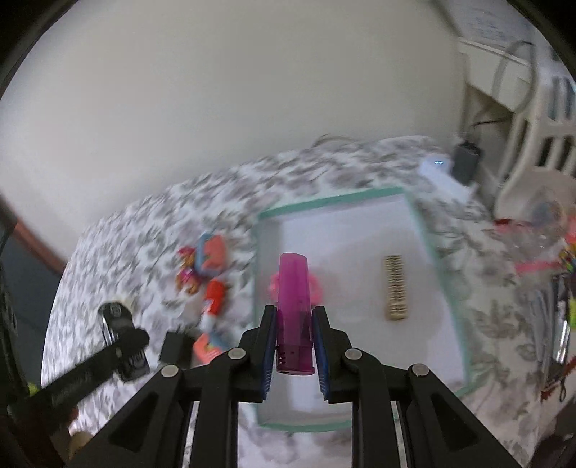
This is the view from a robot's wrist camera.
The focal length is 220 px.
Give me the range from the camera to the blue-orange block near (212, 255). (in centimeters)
32.3 cm

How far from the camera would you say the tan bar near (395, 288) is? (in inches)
9.2 in

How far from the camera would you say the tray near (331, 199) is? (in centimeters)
32.2 cm

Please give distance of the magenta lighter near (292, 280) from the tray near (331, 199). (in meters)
0.225 m

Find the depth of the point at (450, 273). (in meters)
0.241 m

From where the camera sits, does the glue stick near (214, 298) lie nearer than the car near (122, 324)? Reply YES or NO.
NO

